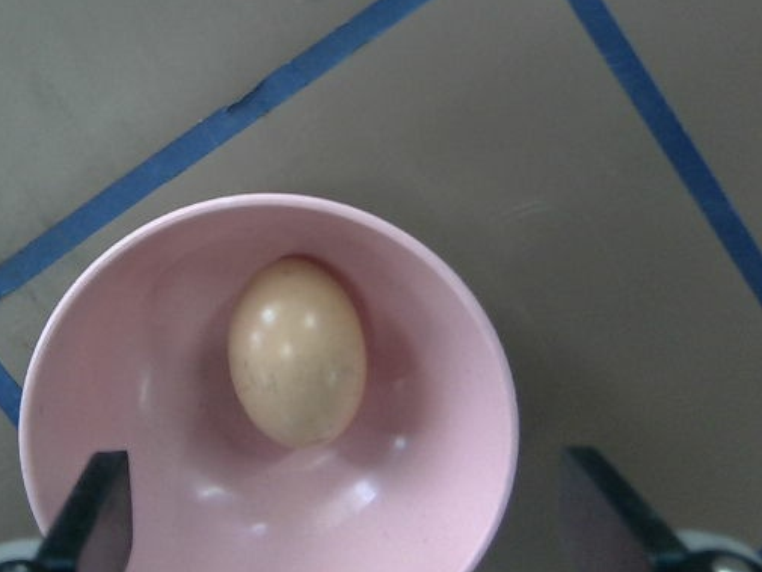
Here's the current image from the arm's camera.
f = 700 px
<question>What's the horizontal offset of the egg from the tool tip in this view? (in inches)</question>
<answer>left by 0.4 inches</answer>
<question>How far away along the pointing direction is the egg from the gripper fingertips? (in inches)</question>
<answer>roughly 2.0 inches</answer>
